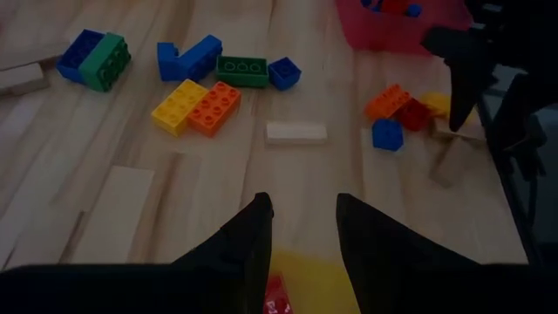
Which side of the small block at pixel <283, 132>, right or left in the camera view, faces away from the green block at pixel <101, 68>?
right
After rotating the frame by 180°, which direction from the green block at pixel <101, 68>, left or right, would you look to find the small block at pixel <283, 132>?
left
